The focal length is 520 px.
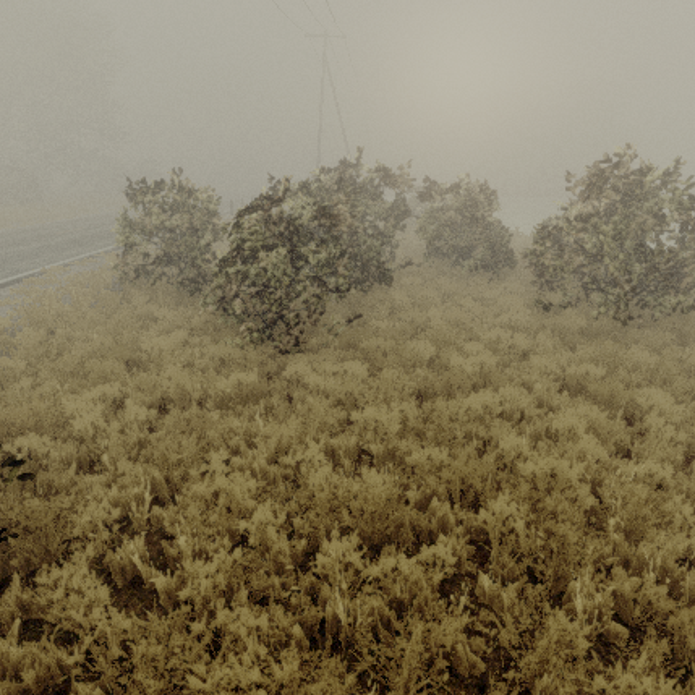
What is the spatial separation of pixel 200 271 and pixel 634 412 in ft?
32.1

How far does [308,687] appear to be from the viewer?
324 cm

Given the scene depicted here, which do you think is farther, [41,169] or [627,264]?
[41,169]

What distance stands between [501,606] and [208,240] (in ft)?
35.0

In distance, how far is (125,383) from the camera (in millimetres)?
7535

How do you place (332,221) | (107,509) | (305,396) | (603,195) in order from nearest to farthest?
(107,509) → (305,396) → (332,221) → (603,195)

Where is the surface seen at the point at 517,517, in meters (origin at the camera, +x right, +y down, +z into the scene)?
(1.53, 1.54, 4.74)

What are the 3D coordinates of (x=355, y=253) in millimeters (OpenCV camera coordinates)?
(185, -2245, 12383)

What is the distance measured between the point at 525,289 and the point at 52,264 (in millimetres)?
14804

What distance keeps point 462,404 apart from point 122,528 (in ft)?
14.9

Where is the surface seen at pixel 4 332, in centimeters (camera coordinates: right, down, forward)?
(-682, -29, 1010)

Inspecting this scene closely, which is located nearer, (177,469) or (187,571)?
(187,571)

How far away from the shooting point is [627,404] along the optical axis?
785 centimetres

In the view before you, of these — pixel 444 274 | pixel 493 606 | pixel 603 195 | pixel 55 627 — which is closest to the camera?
pixel 55 627

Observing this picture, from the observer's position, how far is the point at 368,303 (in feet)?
40.2

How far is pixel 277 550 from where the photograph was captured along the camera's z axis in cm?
471

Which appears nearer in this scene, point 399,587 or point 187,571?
point 399,587

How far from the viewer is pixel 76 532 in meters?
4.72

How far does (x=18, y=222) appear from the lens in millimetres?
28286

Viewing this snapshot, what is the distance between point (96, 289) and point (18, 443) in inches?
345

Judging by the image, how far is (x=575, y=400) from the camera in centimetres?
771
